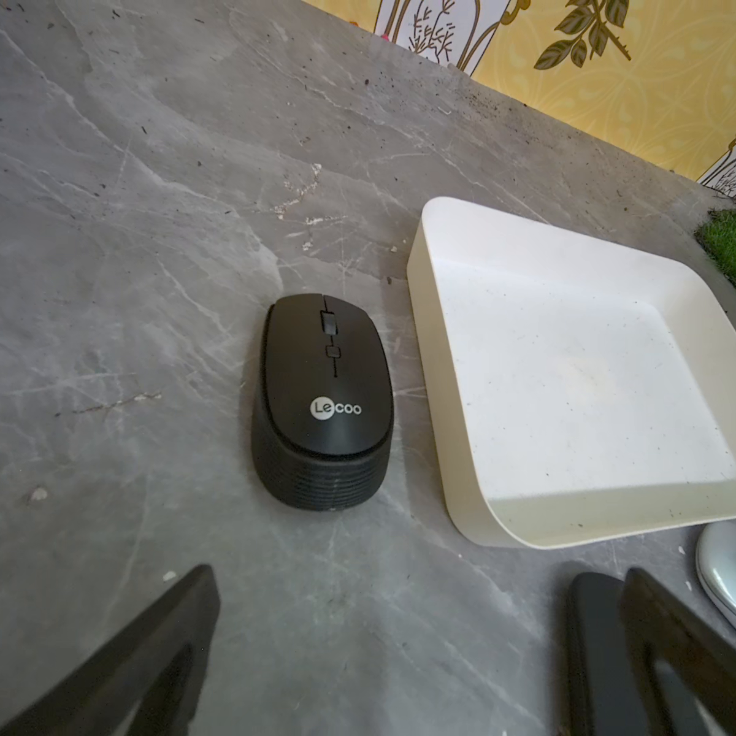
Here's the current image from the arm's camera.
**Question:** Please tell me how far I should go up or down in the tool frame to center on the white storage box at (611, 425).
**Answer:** Down 7.3 centimetres

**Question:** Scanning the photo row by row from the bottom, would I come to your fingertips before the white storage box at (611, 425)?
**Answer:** Yes

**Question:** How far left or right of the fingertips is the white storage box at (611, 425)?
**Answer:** Right 13.4 centimetres

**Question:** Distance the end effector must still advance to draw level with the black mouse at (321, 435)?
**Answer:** 6.5 centimetres

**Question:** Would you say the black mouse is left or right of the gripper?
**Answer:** Left

